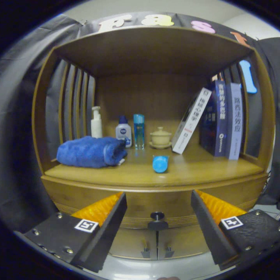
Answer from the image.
Along the camera's viewing axis, the lidded cup located at x=160, y=137 is 17.1 inches out.
Along the camera's viewing axis, pixel x=70, y=204 is 8.9 inches out.
Along the camera's viewing axis, the countertop located at x=202, y=171 is 9.5 inches out.
Along the camera's viewing axis, pixel x=94, y=61 is 13.4 inches out.
Along the camera's viewing axis, the white pump bottle located at x=95, y=122 is 17.9 inches out.
Along the camera's viewing axis, the blue folded towel located at x=90, y=151 is 10.8 inches out.
Of the tall blue bottle located at x=138, y=130 and the small blue bottle located at x=160, y=163, the camera is closer to the small blue bottle.
The actual distance between the white pump bottle located at x=95, y=122 and pixel x=190, y=216 is close to 17.5 inches.
